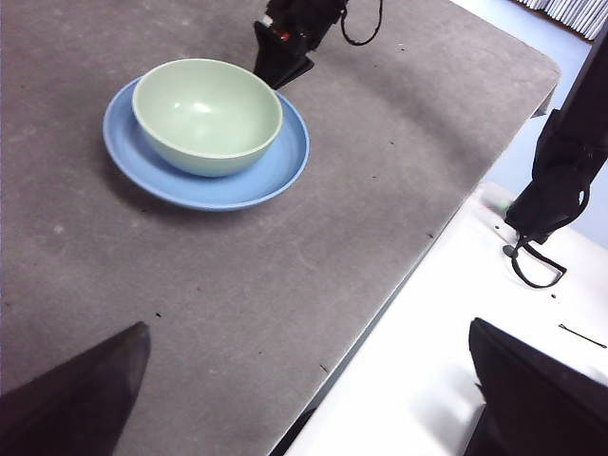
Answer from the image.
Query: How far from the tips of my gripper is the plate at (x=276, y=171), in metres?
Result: 0.376
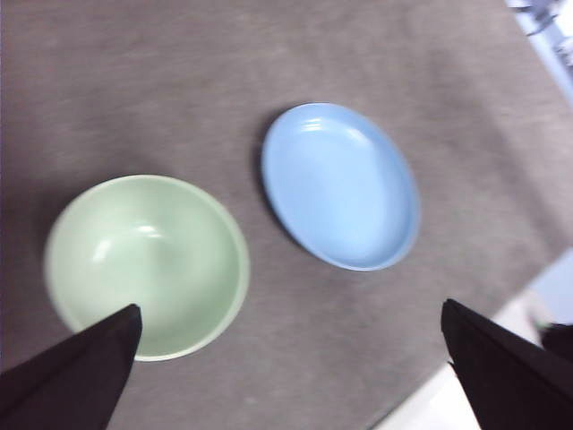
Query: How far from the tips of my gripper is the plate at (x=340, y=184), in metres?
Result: 0.353
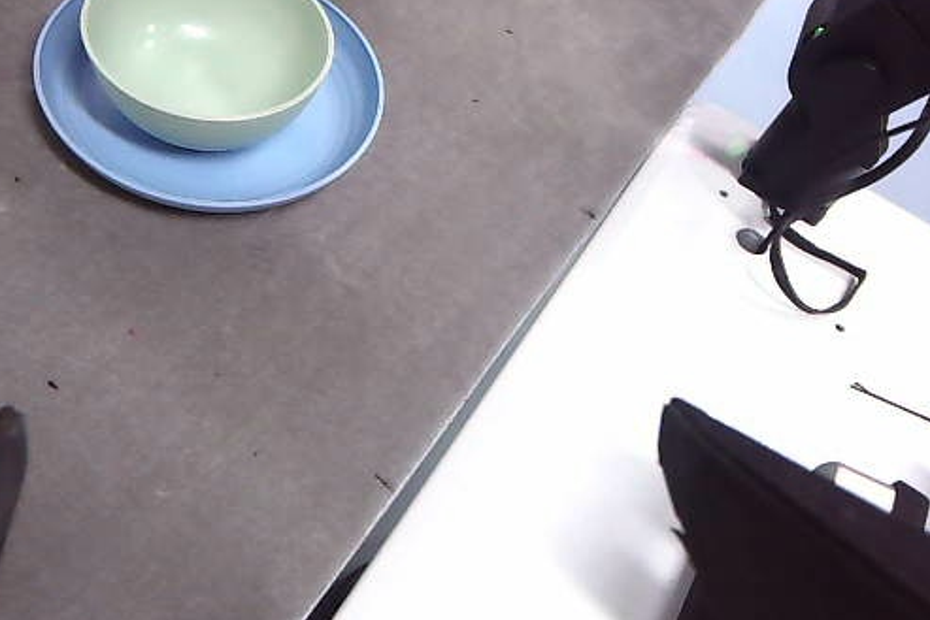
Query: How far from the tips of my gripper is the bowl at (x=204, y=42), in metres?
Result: 0.433
